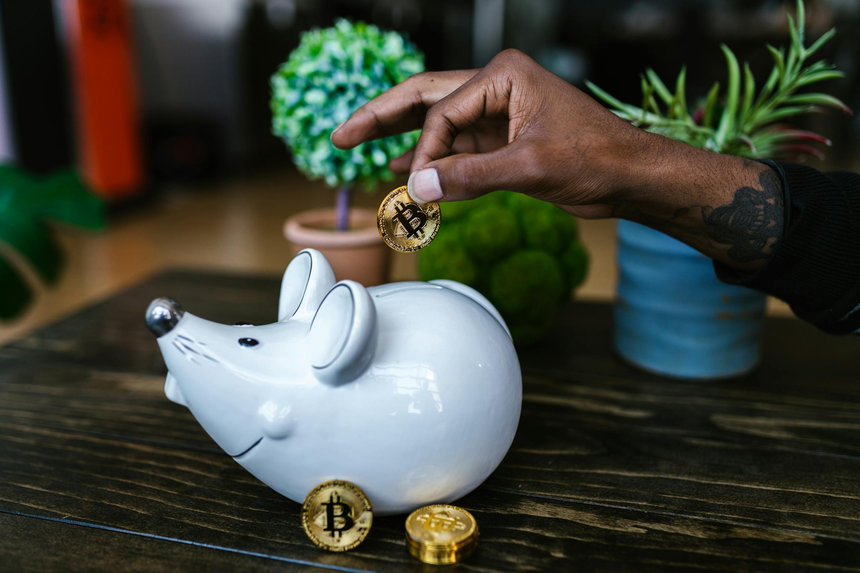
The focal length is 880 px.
checking depth order, the gold bitcoin coin seen at (441, 533) or the blue ceramic planter seen at (682, 310) nearer the camera?
gold bitcoin coin
I need the actual distance from the terracotta pot seen at (343, 245) to the green topiary ball seen at (509, 256), not the on-screen one. Answer in meters.
0.139
From the camera's point of view, which is nearer: the green topiary ball seen at (509, 256) or the spot at (817, 228)?
spot at (817, 228)
